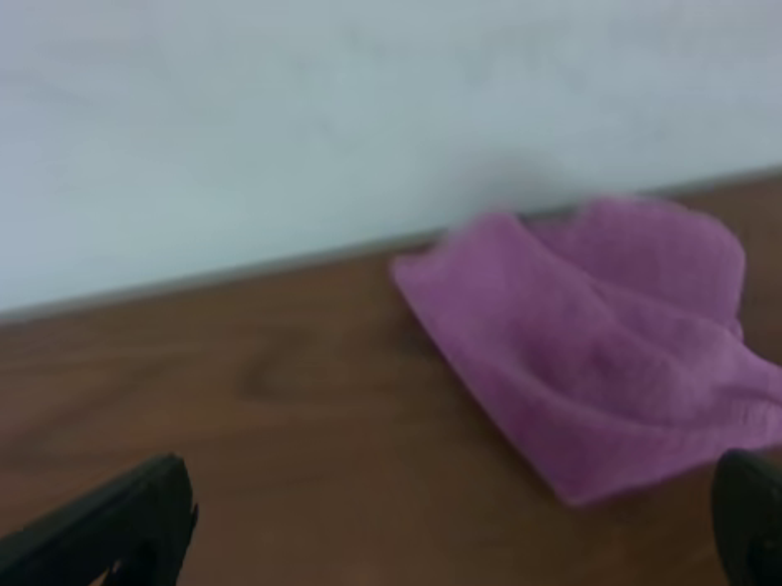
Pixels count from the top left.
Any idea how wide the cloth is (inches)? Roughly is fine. 7 in
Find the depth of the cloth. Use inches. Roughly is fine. 12 in
